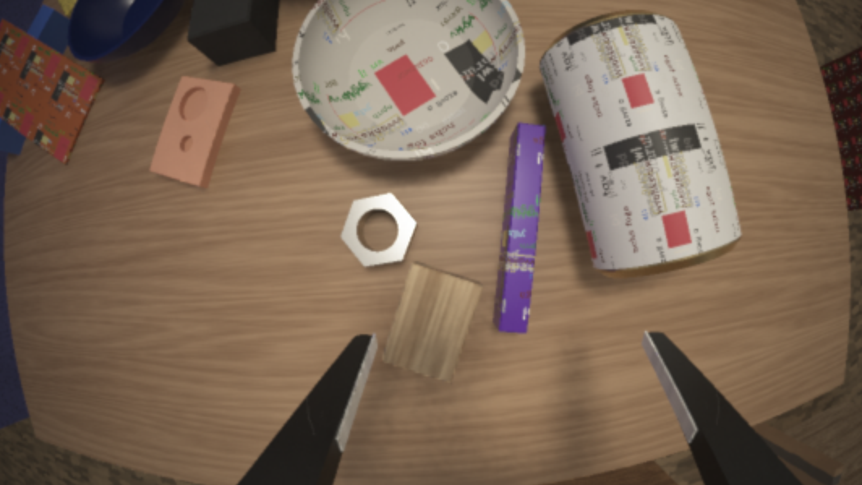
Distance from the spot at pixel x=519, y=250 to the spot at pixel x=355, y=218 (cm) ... 7.9 centimetres
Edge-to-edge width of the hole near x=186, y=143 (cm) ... 1.0 centimetres
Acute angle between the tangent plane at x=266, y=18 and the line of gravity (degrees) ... 0°
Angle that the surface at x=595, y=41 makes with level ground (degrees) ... 37°
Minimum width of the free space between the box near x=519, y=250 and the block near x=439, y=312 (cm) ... 0.9 centimetres
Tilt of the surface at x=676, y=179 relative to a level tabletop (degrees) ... 15°
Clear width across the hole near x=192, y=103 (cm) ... 2.2 centimetres
